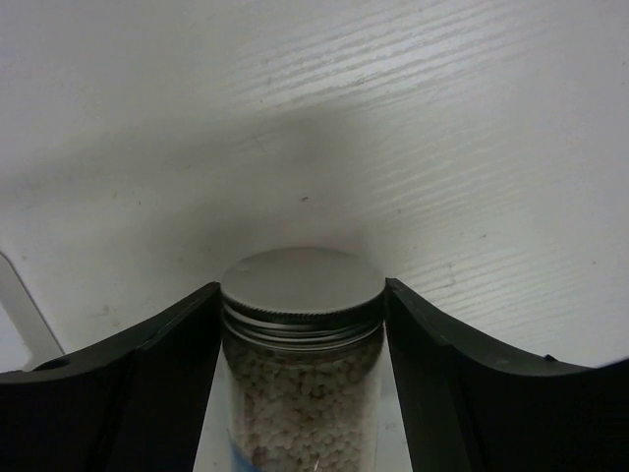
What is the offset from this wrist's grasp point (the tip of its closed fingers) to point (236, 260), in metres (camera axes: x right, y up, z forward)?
(-0.030, 0.010, 0.019)

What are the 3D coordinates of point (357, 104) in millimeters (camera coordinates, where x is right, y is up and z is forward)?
(16, 52, 150)

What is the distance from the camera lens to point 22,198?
0.526 ft

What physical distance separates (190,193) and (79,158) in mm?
47

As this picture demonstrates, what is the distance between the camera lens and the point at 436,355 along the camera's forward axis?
0.275 ft

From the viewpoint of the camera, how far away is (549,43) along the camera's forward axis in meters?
0.143

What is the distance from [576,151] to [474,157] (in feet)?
0.136

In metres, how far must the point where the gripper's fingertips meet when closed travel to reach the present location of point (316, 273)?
0.011

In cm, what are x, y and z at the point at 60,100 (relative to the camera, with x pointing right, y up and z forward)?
(-10.0, 5.4, 14.9)

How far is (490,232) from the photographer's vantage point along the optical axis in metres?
0.163

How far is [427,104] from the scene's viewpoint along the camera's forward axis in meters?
0.149

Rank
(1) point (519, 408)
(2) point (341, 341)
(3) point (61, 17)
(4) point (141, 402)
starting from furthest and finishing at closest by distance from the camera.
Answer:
1. (3) point (61, 17)
2. (2) point (341, 341)
3. (4) point (141, 402)
4. (1) point (519, 408)

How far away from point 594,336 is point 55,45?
0.258 m

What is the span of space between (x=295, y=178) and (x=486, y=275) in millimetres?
93

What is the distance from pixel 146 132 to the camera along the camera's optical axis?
0.153m

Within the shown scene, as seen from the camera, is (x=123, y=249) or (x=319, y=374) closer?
(x=319, y=374)

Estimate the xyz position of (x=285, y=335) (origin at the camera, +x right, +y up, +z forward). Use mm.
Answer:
(-9, -29, 115)

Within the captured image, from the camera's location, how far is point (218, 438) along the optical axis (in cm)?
19.5

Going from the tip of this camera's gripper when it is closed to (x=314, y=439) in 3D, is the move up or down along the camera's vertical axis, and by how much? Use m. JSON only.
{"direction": "down", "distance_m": 0.045}

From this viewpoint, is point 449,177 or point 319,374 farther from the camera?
point 449,177

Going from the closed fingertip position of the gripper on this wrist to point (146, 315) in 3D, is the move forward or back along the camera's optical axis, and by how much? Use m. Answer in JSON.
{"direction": "forward", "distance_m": 0.026}

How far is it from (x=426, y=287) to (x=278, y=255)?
0.218 ft

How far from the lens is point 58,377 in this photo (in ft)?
0.199

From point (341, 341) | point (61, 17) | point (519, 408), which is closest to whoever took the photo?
point (519, 408)

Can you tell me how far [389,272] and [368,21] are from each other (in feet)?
0.327

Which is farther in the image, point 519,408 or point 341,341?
point 341,341

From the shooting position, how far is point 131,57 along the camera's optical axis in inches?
5.70
